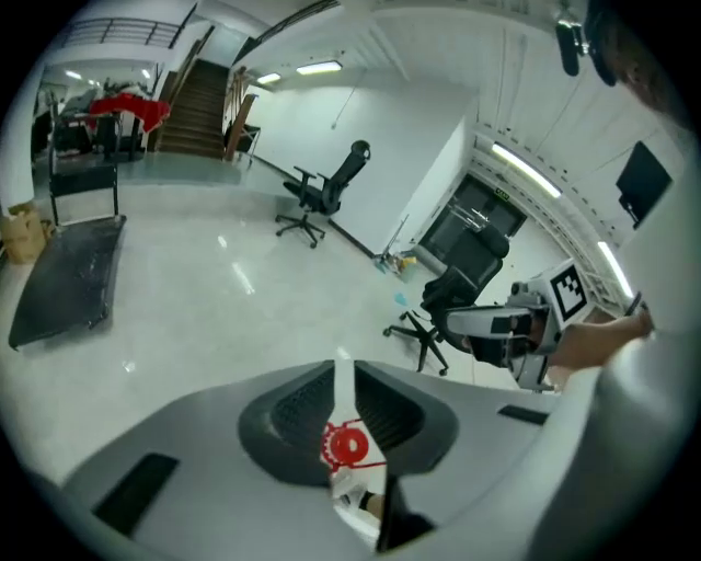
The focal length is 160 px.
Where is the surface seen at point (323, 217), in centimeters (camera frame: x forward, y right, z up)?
(260.2, -40.1, 103.3)

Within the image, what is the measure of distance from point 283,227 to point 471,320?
2024 mm

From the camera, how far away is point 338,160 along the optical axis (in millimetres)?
2397

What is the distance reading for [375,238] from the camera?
2341 millimetres

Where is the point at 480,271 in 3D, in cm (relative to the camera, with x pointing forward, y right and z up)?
(108.5, 103.2, 6.9)

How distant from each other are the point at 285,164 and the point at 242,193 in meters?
2.404

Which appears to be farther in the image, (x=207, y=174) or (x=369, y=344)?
(x=207, y=174)

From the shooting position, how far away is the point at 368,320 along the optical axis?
1.296m

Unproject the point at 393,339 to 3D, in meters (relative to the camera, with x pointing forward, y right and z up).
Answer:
(1.266, 0.370, -0.479)

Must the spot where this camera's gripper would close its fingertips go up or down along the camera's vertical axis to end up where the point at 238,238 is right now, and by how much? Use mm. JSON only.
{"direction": "up", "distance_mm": 424}

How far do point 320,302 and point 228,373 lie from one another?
2.427 ft

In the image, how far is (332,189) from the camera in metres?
1.472

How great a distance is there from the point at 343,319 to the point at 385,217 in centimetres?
163.7

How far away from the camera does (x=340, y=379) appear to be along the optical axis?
0.804 metres

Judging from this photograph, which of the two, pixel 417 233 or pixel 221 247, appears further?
pixel 417 233

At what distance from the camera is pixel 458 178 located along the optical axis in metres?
3.129

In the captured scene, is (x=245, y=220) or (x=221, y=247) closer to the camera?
(x=221, y=247)

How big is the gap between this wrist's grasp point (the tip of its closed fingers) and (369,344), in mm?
1081

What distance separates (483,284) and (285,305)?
58.79 inches

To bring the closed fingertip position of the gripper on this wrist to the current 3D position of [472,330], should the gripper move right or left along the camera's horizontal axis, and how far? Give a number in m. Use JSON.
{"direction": "right", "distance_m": 0.132}

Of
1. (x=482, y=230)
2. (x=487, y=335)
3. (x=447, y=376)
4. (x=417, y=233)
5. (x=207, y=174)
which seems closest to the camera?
(x=487, y=335)

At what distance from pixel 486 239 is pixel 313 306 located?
4.619ft

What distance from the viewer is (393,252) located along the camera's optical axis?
2.807 m

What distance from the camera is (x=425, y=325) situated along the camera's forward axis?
164.1cm

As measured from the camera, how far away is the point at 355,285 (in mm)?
1616

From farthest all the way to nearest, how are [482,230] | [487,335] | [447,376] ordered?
[447,376], [482,230], [487,335]

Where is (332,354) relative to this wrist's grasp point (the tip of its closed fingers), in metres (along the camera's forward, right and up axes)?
(0.797, -0.098, -0.380)
